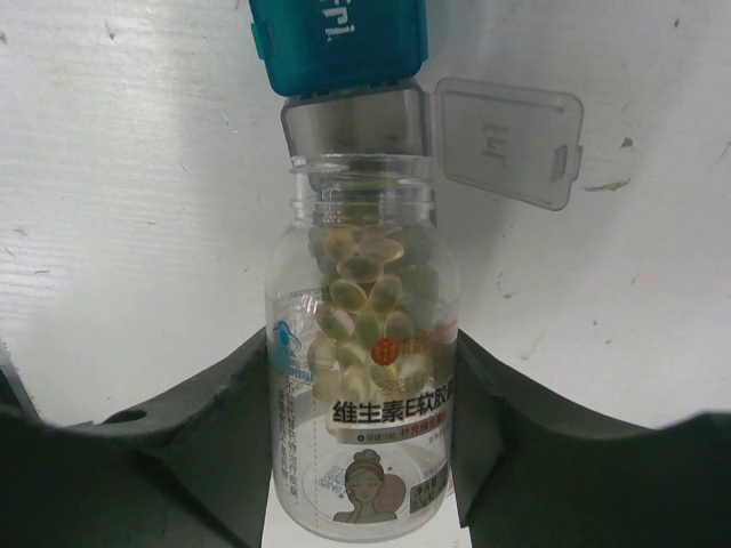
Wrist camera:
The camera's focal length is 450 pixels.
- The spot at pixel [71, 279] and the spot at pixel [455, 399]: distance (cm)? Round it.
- About 15 centimetres
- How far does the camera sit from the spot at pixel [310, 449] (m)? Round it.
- About 0.11 metres
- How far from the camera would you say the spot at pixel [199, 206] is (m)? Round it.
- About 0.15 metres
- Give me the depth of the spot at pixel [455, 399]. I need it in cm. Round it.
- About 12 centimetres
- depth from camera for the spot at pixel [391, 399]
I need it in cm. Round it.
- About 10 centimetres
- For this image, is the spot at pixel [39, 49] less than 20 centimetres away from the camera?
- Yes
